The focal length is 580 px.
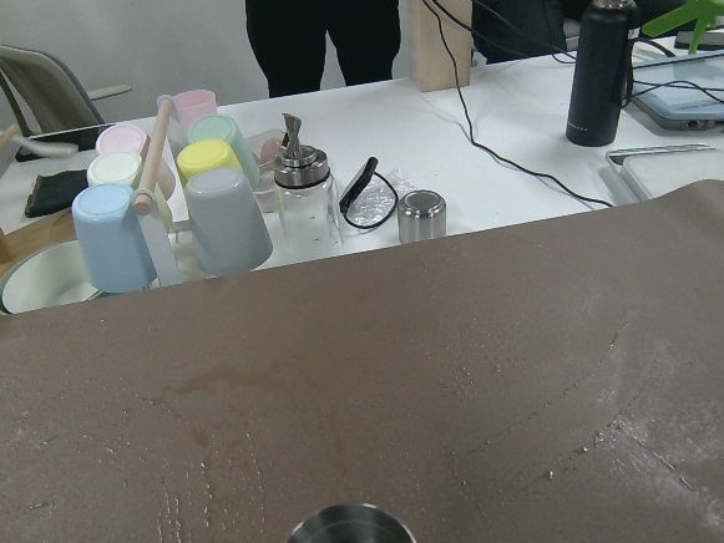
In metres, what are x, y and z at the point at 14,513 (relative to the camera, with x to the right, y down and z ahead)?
(-0.205, 0.143, 0.338)

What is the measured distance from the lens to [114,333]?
45.7 cm

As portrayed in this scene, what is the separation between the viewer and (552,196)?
0.754 m

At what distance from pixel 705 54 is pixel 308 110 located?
70.0 centimetres

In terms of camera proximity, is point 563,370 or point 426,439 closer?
point 426,439

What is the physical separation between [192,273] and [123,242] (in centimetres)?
7.9

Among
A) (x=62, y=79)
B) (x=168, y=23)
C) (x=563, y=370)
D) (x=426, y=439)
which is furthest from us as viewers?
(x=168, y=23)

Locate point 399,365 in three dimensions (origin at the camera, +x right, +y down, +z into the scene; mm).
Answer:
(26, 66, 405)

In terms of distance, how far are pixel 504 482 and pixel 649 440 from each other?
93mm

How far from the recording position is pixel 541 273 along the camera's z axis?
0.471 meters

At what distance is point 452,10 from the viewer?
3.235 ft

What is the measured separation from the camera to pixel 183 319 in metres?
0.463

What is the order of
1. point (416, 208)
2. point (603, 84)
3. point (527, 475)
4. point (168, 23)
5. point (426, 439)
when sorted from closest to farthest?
point (527, 475), point (426, 439), point (416, 208), point (603, 84), point (168, 23)

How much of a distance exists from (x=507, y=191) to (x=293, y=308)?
1.382 ft

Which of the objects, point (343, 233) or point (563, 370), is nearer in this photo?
point (563, 370)

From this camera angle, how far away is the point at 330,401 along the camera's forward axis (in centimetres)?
38.5

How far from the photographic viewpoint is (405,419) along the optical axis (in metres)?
0.369

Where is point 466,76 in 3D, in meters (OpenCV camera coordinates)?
(0.191, -0.356, 1.061)

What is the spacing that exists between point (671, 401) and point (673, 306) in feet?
0.304

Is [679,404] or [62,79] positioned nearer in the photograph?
[679,404]

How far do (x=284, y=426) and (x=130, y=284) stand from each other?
0.824 feet

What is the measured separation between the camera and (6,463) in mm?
367

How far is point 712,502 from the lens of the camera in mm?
308
